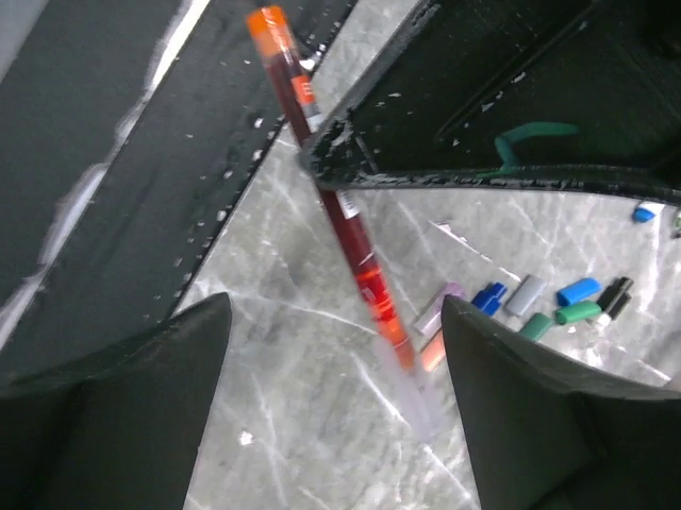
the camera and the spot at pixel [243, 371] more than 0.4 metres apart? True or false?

false

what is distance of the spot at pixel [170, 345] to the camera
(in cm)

about 10.0 centimetres

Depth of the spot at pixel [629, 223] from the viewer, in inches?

about 12.4 inches

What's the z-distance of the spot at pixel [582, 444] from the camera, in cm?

about 5.8 centimetres

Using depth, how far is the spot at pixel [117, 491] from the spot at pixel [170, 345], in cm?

about 3.1 centimetres

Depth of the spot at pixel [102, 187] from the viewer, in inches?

about 8.2 inches

